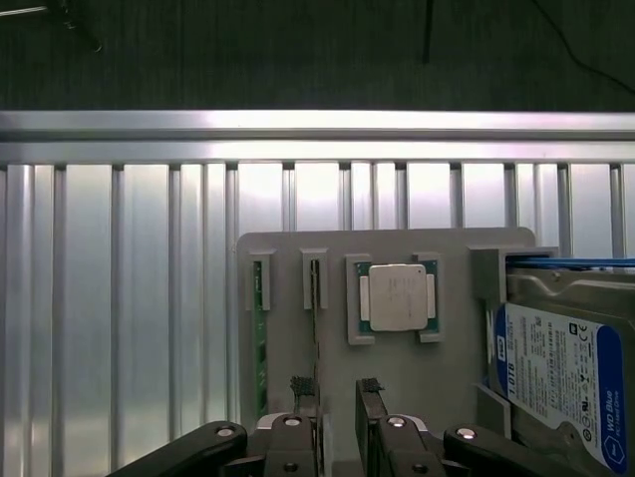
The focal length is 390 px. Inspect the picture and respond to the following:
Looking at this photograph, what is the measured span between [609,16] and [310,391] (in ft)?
5.157

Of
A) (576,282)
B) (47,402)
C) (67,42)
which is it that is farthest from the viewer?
(67,42)

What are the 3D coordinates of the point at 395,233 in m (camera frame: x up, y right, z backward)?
(0.004, 0.054, -0.271)

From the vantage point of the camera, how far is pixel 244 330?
26.7 cm

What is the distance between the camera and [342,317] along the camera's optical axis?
26.4 centimetres

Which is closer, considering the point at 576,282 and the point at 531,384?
the point at 576,282

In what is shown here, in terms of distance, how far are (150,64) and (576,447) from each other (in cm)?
124.9

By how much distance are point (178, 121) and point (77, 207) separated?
0.092m

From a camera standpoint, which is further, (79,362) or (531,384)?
(79,362)

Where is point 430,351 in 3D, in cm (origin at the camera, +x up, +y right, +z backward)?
(-7.7, 7.7, -26.6)

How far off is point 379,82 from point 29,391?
110.6 centimetres

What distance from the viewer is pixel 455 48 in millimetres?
1163

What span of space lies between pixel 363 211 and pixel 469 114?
10.5cm

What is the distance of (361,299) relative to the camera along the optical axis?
25.5 centimetres

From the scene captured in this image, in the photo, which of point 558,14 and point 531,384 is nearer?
point 531,384

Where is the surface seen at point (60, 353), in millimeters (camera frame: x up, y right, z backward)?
(-79, -177, -266)

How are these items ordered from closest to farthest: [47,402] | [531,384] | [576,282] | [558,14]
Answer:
[576,282] → [531,384] → [47,402] → [558,14]

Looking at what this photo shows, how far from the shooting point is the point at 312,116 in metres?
0.280

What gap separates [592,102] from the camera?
1.177 meters

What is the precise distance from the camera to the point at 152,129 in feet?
0.900

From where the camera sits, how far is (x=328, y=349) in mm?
263

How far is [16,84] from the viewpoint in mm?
1083
